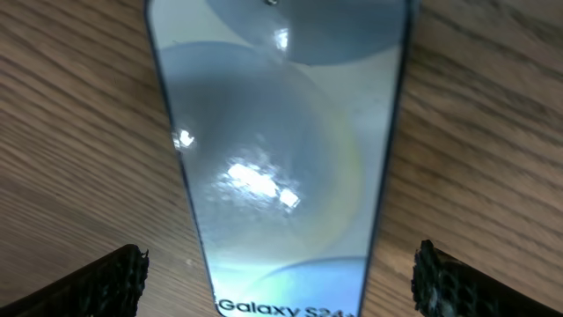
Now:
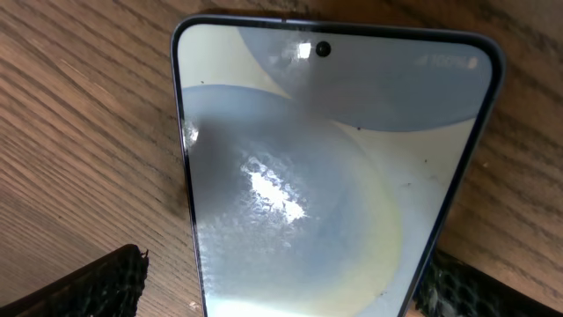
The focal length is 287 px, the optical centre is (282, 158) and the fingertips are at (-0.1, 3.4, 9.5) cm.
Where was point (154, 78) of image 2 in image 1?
[127, 51]
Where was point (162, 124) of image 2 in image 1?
[139, 92]
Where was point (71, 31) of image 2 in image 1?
[48, 15]
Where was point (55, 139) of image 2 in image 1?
[45, 119]
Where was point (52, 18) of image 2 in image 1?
[29, 6]
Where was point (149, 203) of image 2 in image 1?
[138, 170]
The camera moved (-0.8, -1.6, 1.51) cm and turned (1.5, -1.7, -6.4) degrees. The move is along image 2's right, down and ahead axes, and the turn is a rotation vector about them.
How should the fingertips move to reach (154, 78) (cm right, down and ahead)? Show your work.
Same point in image 1: (127, 51)
Lens distortion: small
Without the rotation = (127, 51) rotated by (-1.5, 1.7, 6.4) degrees = (151, 45)
Disparity in y = 45 - 78 = -33 px
Pixels from centre = 45 - 158 = -113 px
Depth = (focal length × move down - pixels from centre × move ahead) / disparity = (287 × (-1.6) - (-113) × 1.51) / (-33) = (-459.2 - (-170.63)) / (-33) = -288.57 / (-33) = 8.7 cm
Right of the camera = (x - centre x) × depth / focal length = (154 - 282) × 8.7 / 287 = -3.9 cm
Down from the camera = (y - centre y) × depth / focal length = (78 - 158) × 8.7 / 287 = -2.4 cm
From the fingertips = (right, down, depth) - fingertips = (-3.9, -2.4, 8.7) - (-0.1, 3.4, 9.5) = (-3.8, -5.8, -0.8) cm
Between the fingers? no
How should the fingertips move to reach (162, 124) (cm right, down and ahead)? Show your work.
Same point in image 1: (139, 92)
Lens distortion: small
Without the rotation = (139, 92) rotated by (-1.5, 1.7, 6.4) degrees = (158, 86)
Disparity in y = 86 - 124 = -38 px
Pixels from centre = 86 - 158 = -72 px
Depth = (focal length × move down - pixels from centre × move ahead) / disparity = (287 × (-1.6) - (-72) × 1.51) / (-38) = (-459.2 - (-108.72)) / (-38) = -350.48 / (-38) = 9.2 cm
Right of the camera = (x - centre x) × depth / focal length = (162 - 282) × 9.2 / 287 = -3.8 cm
Down from the camera = (y - centre y) × depth / focal length = (124 - 158) × 9.2 / 287 = -1.1 cm
From the fingertips = (right, down, depth) - fingertips = (-3.8, -1.1, 9.2) - (-0.1, 3.4, 9.5) = (-3.7, -4.5, -0.3) cm
Between the fingers? no
